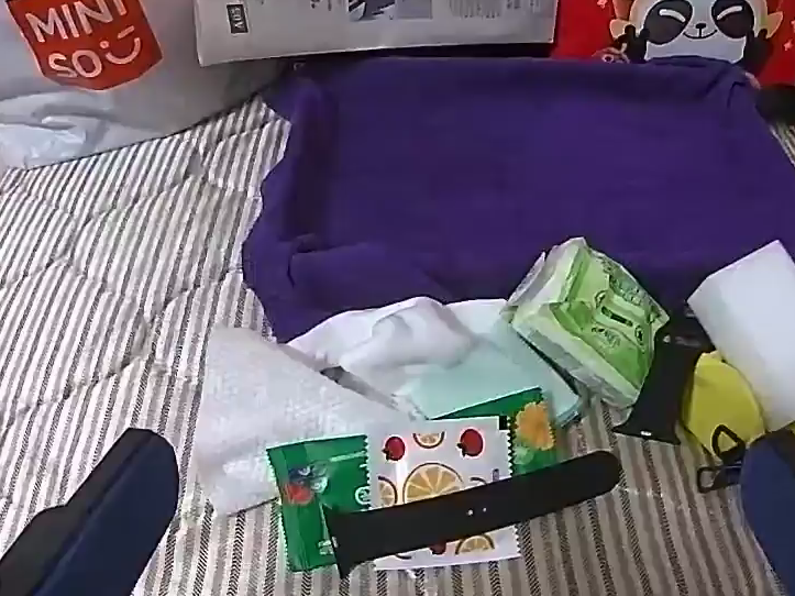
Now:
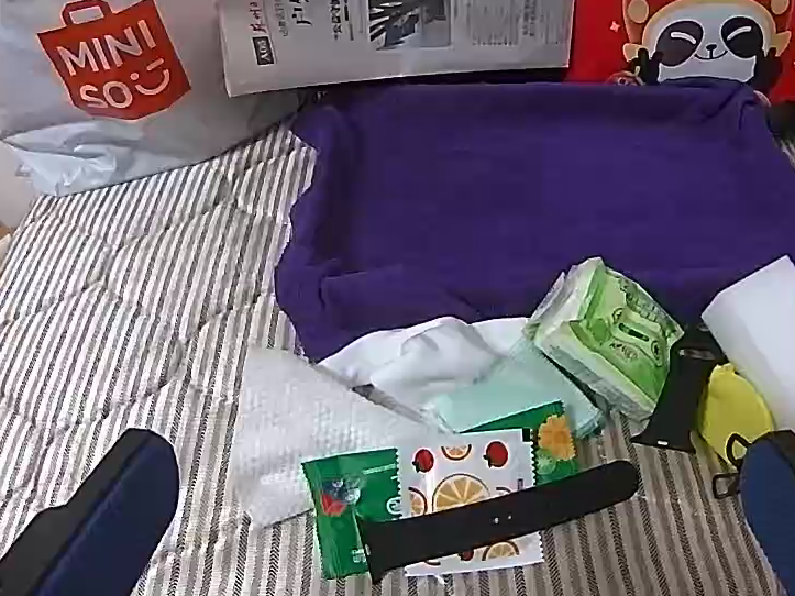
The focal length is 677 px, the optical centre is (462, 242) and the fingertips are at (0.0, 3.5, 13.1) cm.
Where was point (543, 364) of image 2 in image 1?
[522, 348]
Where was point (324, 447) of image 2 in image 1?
[291, 433]
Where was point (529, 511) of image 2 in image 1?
[505, 504]
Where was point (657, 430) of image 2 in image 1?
[639, 419]
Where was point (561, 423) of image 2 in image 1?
[539, 411]
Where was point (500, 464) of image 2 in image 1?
[475, 453]
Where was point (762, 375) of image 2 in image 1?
[751, 364]
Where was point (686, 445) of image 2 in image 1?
[670, 436]
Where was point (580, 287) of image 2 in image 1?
[561, 268]
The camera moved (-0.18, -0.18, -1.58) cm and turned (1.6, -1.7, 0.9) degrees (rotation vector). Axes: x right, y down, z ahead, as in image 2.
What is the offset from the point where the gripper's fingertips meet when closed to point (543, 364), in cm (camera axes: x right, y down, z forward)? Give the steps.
Same point in image 1: (522, 348)
Lens distortion: small
Corrected for the turn = (522, 348) rotated by (-1.6, 1.7, -0.9) degrees = (544, 367)
Parallax in y = 367 - 364 = 3 px, too small to triangulate
Estimated depth: about 32.3 cm
Right of the camera = (x - centre x) * depth / focal length = (543 - 462) * 32.3 / 677 = 3.9 cm
Down from the camera = (y - centre y) * depth / focal length = (364 - 242) * 32.3 / 677 = 5.8 cm
Offset = (right, down, depth) - fingertips = (3.9, 5.8, 32.3) - (0.0, 3.5, 13.1) = (3.9, 2.3, 19.2) cm
Between the fingers? no
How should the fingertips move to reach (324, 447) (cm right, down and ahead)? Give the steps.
Same point in image 1: (291, 433)
Lens distortion: too large to triangulate
Estimated depth: about 29.1 cm
Right of the camera: about -6.2 cm
Down from the camera: about 9.3 cm
Offset = (right, down, depth) - fingertips = (-6.2, 9.3, 29.1) - (0.0, 3.5, 13.1) = (-6.2, 5.8, 16.0) cm
Between the fingers? no
